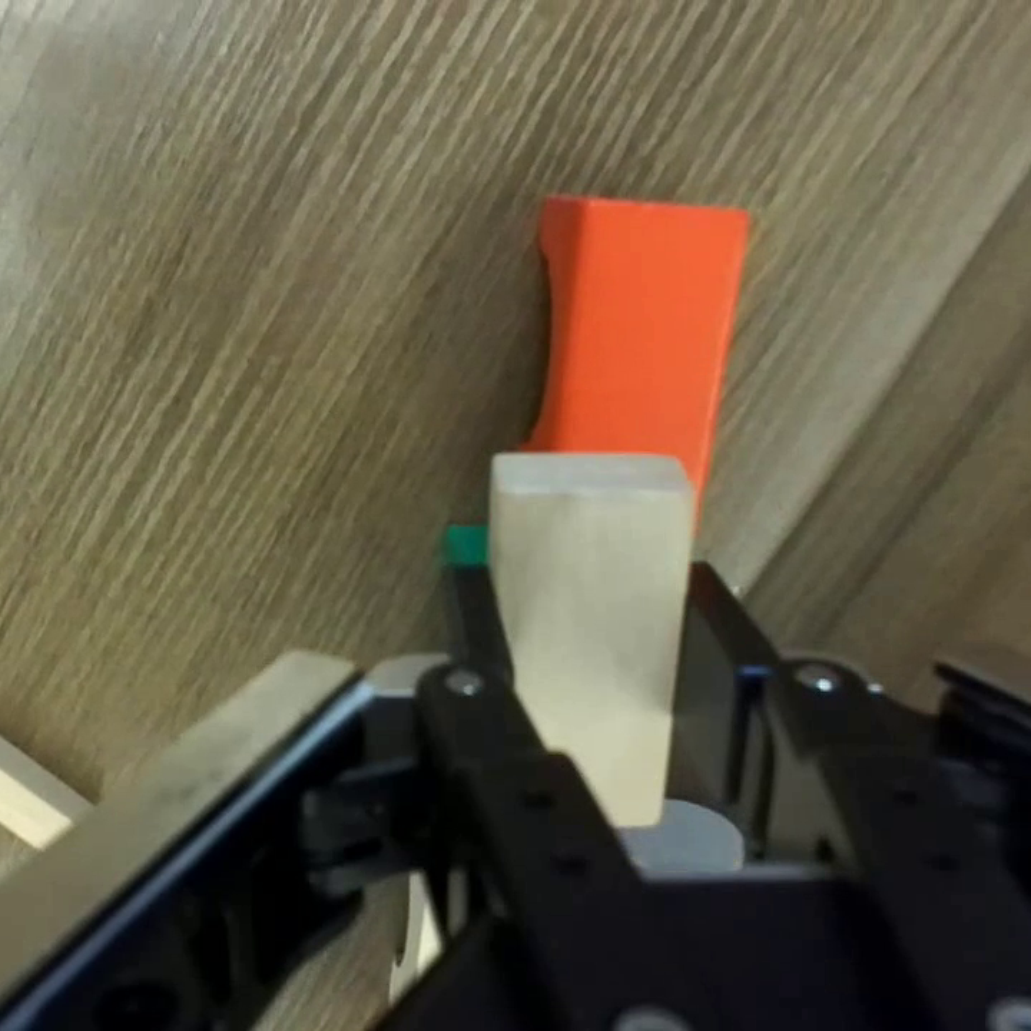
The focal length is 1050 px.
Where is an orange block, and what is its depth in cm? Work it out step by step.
Location: (645, 259)
Edge pixels: (551, 332), (725, 354)
Apparent size = √((725 - 551)² + (354 - 332)²) = 175 px
Physical size ≈ 3.0 cm
Distance from the camera = focal length × physical size / apparent size = 1050 × 3.0 / 175 = 18.0 cm
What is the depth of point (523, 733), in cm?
11.4
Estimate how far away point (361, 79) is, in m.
0.194
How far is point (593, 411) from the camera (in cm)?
18.4
